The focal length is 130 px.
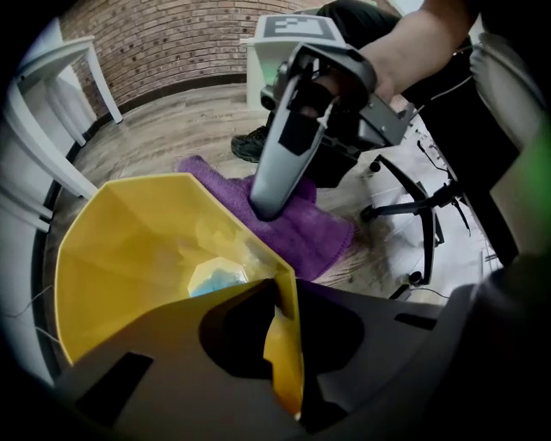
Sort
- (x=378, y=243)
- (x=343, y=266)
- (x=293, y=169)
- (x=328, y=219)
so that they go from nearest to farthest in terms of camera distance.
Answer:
(x=293, y=169) → (x=328, y=219) → (x=343, y=266) → (x=378, y=243)

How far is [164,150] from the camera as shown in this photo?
43.2cm

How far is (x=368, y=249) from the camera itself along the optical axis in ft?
1.359

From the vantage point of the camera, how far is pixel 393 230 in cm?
47.4

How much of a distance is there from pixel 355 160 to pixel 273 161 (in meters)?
0.101

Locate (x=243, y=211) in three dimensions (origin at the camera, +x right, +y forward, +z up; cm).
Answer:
(-2.4, 9.3, 0.4)

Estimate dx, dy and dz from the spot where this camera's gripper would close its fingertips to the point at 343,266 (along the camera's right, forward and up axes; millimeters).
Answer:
(206, 264, -105)

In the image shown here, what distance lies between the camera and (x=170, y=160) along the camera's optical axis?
0.415 m

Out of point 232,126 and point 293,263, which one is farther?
point 232,126

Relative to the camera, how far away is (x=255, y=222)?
0.095m

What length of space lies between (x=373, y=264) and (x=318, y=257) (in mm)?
458

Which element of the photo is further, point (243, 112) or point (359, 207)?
point (243, 112)

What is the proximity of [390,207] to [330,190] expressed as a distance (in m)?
0.231

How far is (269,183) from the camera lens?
0.087 metres

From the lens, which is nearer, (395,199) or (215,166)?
(215,166)

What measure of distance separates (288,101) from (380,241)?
0.579 meters

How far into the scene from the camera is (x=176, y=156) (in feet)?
1.404

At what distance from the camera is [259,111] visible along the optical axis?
0.653 metres

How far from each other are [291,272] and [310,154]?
0.248ft

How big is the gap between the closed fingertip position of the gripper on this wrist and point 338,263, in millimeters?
340

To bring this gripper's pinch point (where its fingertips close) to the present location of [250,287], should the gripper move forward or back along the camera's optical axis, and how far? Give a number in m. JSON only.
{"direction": "back", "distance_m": 0.028}

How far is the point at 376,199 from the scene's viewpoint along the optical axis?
1.725 ft

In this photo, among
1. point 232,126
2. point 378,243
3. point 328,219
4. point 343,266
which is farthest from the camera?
point 232,126

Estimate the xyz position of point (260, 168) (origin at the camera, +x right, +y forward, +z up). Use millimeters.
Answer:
(-10, 83, 33)

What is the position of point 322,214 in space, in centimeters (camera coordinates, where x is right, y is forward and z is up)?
(3.8, 10.2, 0.2)

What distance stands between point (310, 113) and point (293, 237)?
0.297 feet

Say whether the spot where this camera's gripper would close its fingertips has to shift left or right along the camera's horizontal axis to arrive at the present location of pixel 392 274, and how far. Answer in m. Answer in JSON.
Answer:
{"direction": "right", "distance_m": 0.456}
